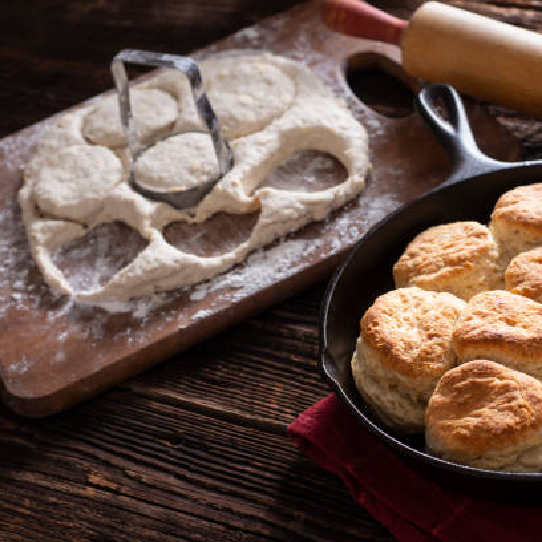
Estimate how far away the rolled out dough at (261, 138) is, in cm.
118.3
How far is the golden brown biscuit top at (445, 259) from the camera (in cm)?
100.9
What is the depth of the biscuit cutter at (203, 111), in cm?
115.9
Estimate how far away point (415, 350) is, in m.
0.959
